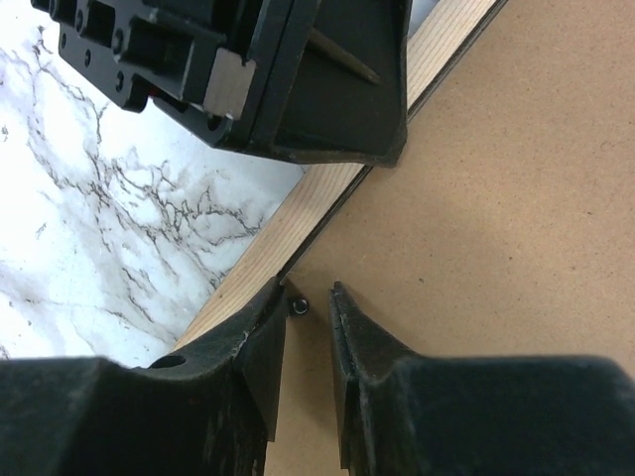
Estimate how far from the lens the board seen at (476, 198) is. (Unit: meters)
0.141 meters

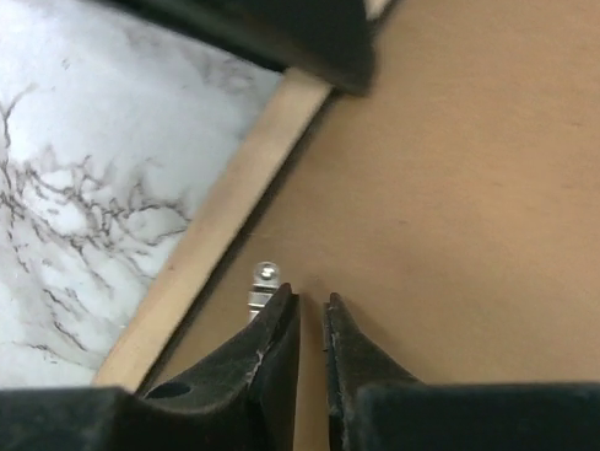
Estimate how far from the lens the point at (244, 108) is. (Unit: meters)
0.182 meters

